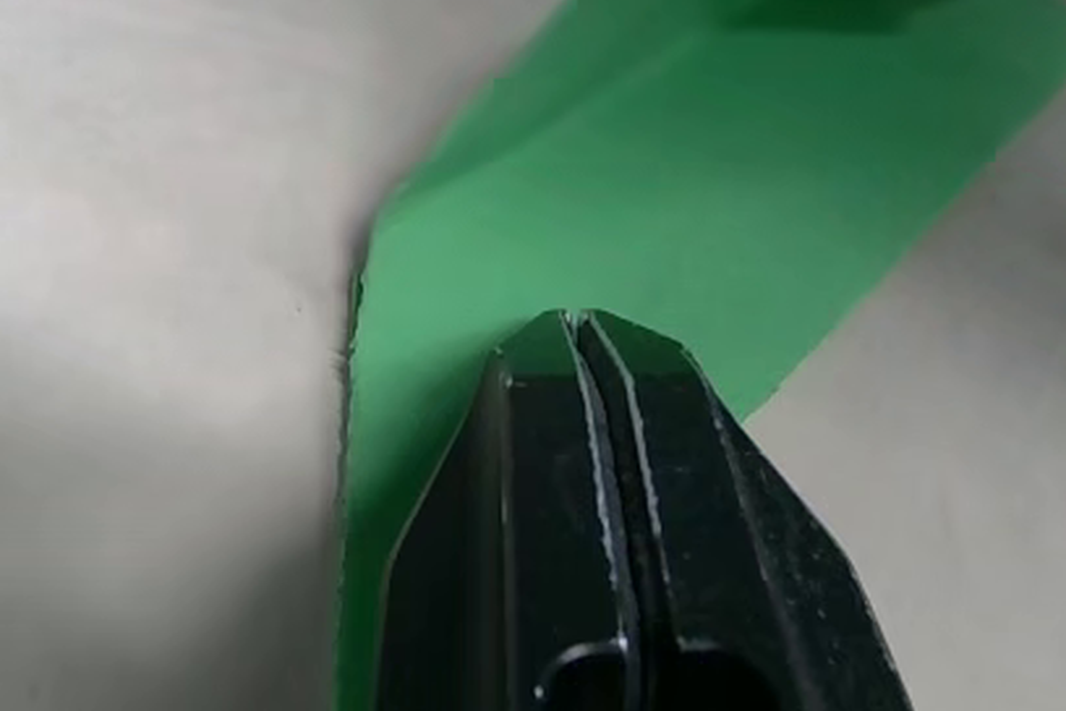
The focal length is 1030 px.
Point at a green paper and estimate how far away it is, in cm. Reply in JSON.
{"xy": [759, 103], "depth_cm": 12.6}
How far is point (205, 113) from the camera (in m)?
0.108
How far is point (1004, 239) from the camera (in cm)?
12.3
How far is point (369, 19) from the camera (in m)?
0.119
